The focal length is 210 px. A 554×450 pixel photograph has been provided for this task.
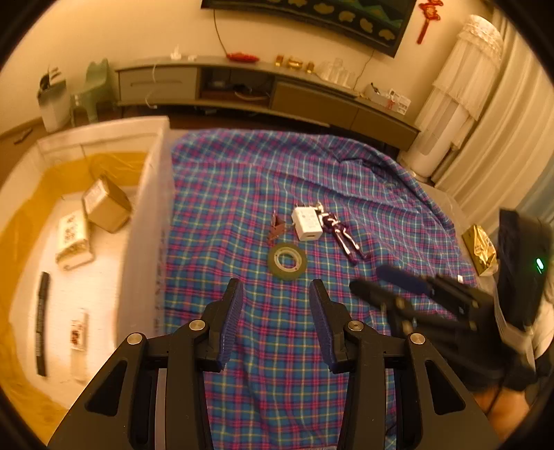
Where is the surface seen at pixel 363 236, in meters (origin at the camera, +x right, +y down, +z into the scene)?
(0.132, 0.010, 0.296)

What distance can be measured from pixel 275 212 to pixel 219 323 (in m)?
0.234

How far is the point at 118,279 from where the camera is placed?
84 mm

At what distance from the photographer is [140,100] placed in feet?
3.471

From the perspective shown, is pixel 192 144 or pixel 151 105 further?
pixel 151 105

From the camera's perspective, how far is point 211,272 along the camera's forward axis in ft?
0.710

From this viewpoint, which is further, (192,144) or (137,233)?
(192,144)

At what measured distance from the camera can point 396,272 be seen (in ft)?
0.562

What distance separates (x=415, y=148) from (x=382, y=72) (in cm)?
69.0

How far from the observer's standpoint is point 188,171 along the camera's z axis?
0.312 m

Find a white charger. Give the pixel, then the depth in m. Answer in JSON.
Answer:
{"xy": [306, 223], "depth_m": 0.277}

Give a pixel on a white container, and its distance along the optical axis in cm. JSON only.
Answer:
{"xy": [149, 194], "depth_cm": 14.0}

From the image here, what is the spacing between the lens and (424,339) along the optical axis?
5.9 centimetres

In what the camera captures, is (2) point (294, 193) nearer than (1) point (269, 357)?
No

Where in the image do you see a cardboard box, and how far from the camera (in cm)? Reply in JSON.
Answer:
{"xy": [107, 204], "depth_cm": 18.9}

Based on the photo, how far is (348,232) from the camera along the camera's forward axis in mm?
298

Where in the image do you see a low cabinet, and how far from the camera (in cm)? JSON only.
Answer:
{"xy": [263, 87], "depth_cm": 133.3}

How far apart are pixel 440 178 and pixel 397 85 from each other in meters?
0.919

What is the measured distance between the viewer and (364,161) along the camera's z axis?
408 millimetres

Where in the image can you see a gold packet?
(481, 249)

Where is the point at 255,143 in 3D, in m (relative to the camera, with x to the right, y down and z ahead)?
(-0.033, -0.159, 0.368)

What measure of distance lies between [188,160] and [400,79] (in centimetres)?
187.6

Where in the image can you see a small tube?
(80,339)
